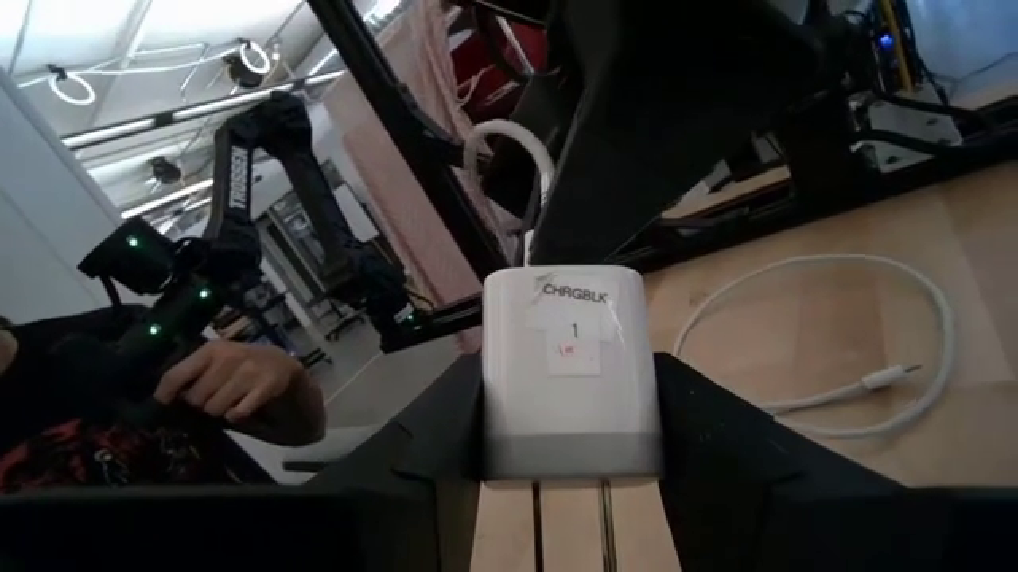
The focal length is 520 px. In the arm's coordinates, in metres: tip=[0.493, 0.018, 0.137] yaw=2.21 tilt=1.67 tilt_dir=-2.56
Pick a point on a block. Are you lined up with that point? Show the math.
Block: at (567, 374)
Going straight down, the gripper lands: below the picture
Gap right in the picture ≈ 0.003 m
Gap up in the picture ≈ -0.018 m, after correcting for the viewing angle (in raw pixels, the point is above the landing spot)
Picture right, in the arm's axes = (cos(yaw), sin(yaw)) = (cos(2.21), sin(2.21)) = (-0.597, 0.803)
Picture up, in the arm's axes = (-sin(yaw), cos(yaw)) = (-0.803, -0.597)
Move = gap right × picture right + gap up × picture up = 0.003 × (-0.597, 0.803) + (-0.018) × (-0.803, -0.597) = (0.013, 0.013) m
New position = tip + move = (0.493, 0.018) + (0.013, 0.013) = (0.506, 0.031) m
Length of the move = √(0.013² + 0.013²) = 0.018 m
Lined up (within 0.02 m)? 0.018 < 0.02, so yes
